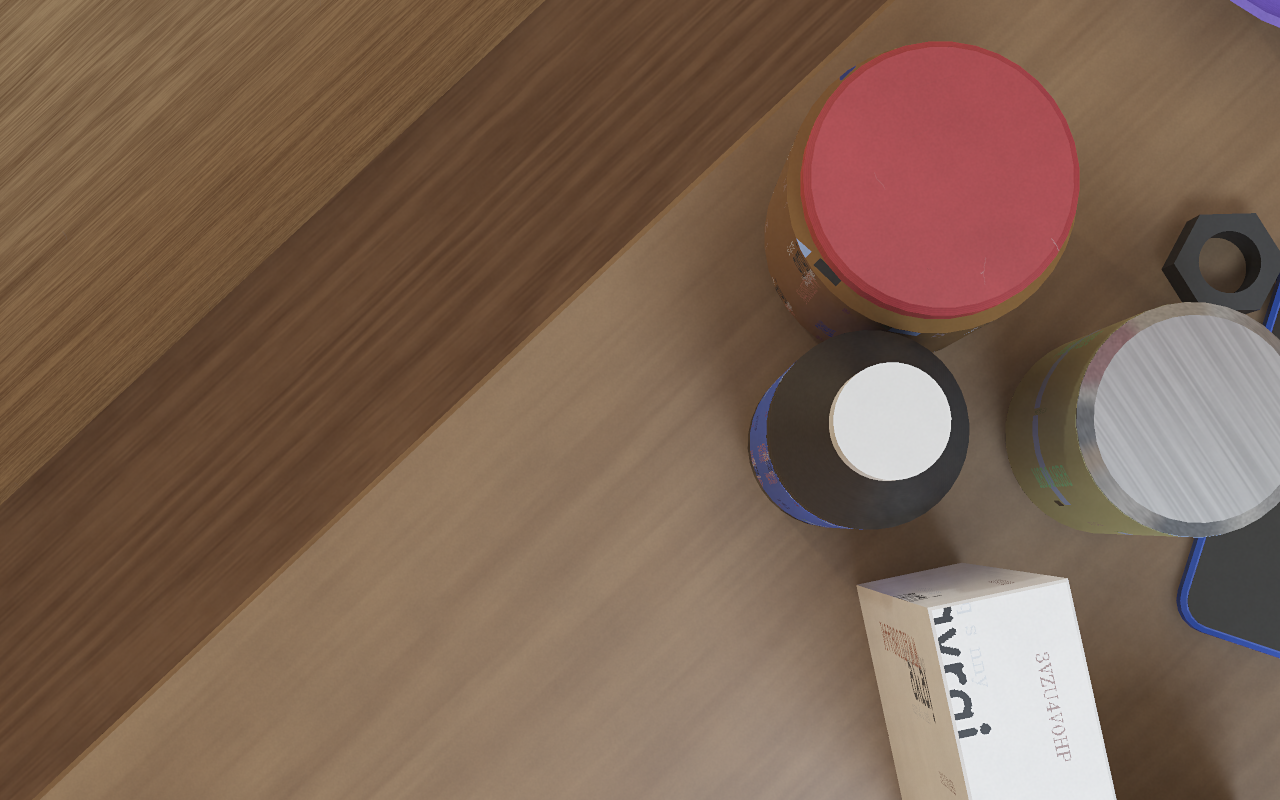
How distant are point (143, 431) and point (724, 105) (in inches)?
19.75

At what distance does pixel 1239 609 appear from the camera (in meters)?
0.688

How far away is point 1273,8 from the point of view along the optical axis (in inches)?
26.95

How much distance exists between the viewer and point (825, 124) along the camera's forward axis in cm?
57.2

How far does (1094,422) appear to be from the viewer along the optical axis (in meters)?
0.578

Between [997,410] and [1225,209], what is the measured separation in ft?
0.340

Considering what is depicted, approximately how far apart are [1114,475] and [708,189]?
191 millimetres

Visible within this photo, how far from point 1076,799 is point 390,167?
1.126 meters

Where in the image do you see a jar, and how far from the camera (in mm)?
(922, 196), 571 mm

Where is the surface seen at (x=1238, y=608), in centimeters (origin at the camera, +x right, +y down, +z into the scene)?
(19.8, 6.9, 68.8)

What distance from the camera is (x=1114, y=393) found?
578 millimetres

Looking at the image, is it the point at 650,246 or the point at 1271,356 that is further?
the point at 650,246

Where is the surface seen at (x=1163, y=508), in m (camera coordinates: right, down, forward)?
(0.145, 0.030, 0.576)

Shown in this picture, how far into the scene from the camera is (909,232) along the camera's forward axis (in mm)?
570

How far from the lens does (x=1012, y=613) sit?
52.3 cm

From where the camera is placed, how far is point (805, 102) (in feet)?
2.316

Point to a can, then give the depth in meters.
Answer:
(1153, 425), 0.578 meters

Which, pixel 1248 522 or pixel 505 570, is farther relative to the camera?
pixel 505 570

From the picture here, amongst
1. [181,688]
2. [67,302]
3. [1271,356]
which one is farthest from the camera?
[67,302]
